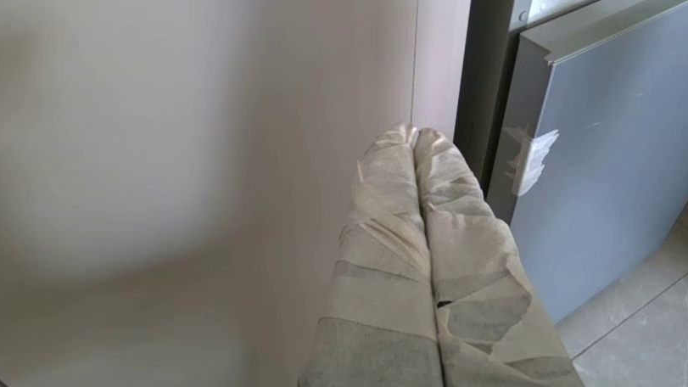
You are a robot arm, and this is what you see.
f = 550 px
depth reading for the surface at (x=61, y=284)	47.2 cm.
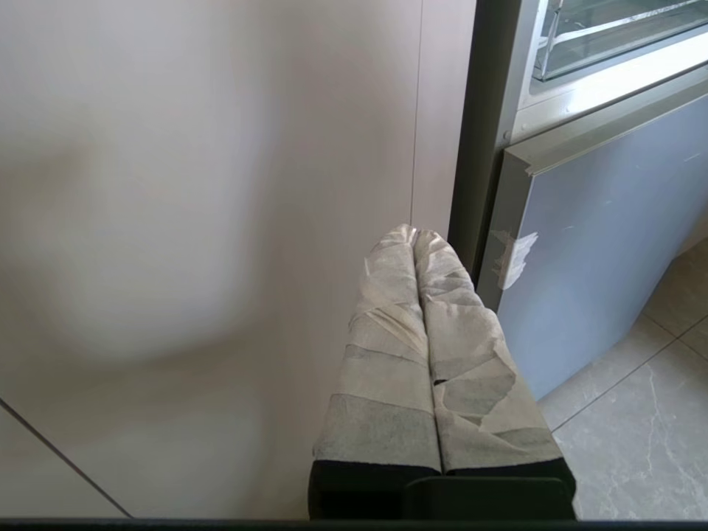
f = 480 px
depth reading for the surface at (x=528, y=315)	77.2 cm.
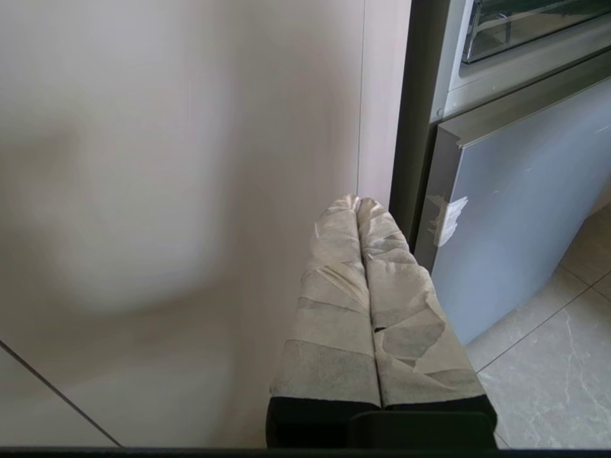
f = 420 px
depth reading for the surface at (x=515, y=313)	124.1 cm.
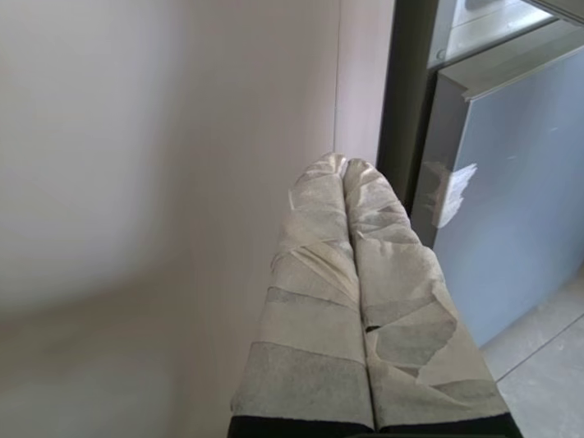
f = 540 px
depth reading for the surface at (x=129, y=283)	53.3 cm.
